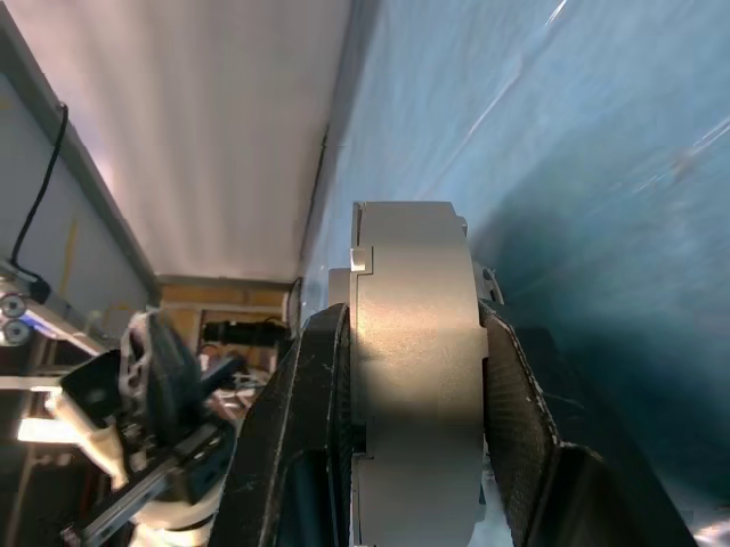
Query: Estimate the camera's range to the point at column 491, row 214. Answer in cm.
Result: The image puts the point at column 491, row 214 at a depth of 16.0 cm.
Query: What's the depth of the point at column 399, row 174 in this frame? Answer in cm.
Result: The z-distance from the camera to the point at column 399, row 174 is 29.6 cm.
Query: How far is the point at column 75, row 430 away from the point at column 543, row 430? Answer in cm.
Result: The segment joining the point at column 75, row 430 and the point at column 543, row 430 has a length of 22.6 cm.
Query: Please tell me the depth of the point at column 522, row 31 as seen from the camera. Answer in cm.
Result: The distance between the lens and the point at column 522, row 31 is 14.7 cm.
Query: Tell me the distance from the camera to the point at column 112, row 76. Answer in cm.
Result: Seen from the camera, the point at column 112, row 76 lies at a depth of 70.7 cm.
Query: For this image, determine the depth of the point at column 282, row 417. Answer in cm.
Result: Measured from the camera, the point at column 282, row 417 is 6.5 cm away.
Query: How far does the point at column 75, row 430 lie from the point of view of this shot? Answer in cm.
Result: From the lens, the point at column 75, row 430 is about 21.1 cm away.
